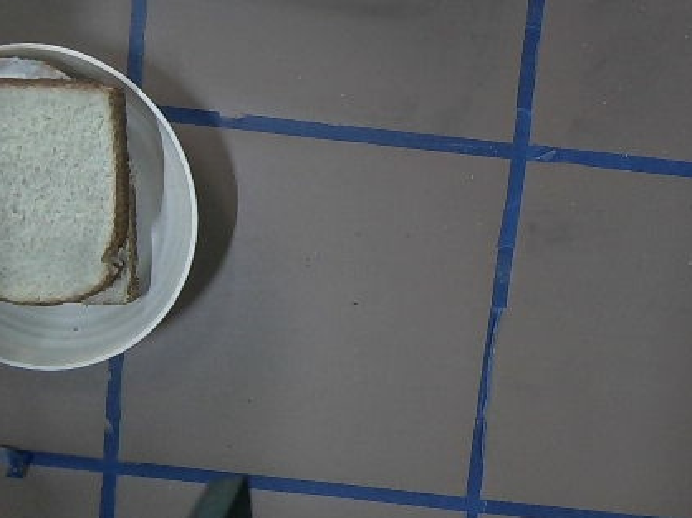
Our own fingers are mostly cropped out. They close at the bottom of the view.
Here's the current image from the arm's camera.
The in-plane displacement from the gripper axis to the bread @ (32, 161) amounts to 24.3 cm left and 6.1 cm up.
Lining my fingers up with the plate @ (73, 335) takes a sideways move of 24.0 cm left.
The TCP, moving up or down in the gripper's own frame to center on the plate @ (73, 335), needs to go 5.3 cm down.
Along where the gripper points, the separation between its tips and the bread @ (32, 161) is 29.6 cm.
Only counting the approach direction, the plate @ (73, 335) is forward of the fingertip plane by 33.4 cm.
